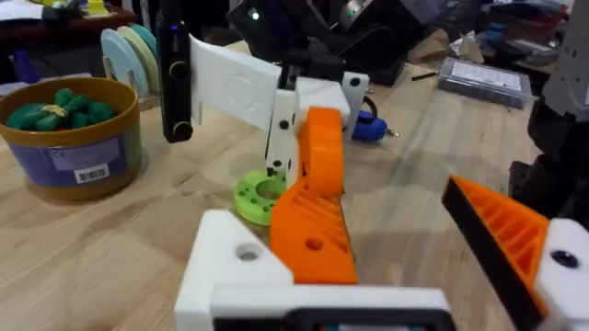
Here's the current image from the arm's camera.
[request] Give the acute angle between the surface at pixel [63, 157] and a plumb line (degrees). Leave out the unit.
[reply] 2
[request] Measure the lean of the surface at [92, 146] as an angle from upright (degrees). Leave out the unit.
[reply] 5
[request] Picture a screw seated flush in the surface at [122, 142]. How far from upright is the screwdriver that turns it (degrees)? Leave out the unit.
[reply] 84
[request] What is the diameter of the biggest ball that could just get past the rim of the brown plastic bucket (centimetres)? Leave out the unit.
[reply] 13
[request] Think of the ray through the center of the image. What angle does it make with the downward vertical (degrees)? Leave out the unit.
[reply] 54
